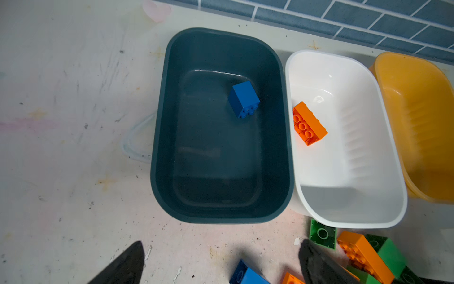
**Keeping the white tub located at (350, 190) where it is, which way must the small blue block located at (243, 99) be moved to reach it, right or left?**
right

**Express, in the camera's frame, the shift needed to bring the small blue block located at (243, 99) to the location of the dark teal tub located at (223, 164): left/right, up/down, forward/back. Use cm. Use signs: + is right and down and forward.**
(-3.2, 9.4, 0.0)

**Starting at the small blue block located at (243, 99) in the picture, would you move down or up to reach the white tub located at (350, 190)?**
down

